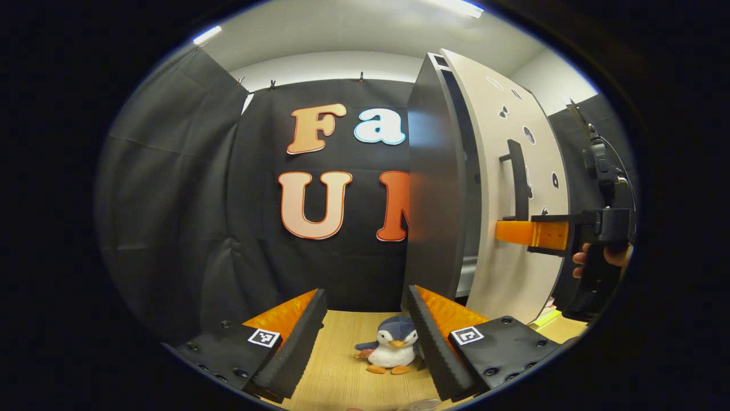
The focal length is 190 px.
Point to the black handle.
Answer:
(516, 177)

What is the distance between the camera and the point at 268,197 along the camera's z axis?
731mm

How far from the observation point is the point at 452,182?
28.4 centimetres

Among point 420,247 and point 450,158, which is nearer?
point 450,158

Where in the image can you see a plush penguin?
[393,345]

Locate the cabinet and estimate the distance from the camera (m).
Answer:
(433, 170), 0.382 m

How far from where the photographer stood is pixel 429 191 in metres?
0.407

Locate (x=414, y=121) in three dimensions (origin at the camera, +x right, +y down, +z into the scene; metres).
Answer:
(0.168, -0.324, 0.528)

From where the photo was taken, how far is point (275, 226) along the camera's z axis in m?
0.722

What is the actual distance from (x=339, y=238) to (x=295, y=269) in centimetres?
25.7

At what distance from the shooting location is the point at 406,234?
668mm

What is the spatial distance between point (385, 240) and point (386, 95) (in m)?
0.822

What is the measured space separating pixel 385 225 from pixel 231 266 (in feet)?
2.393

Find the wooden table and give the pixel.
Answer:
(337,365)

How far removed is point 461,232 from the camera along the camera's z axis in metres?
0.255

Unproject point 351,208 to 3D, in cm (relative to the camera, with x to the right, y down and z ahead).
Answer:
(-4.7, 0.6, 70.1)

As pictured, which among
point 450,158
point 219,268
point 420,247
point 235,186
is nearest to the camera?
point 450,158

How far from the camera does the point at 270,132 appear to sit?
755mm

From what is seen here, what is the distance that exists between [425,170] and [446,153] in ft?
0.452

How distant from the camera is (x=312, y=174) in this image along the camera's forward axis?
724 mm

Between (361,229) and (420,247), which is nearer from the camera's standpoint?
(420,247)
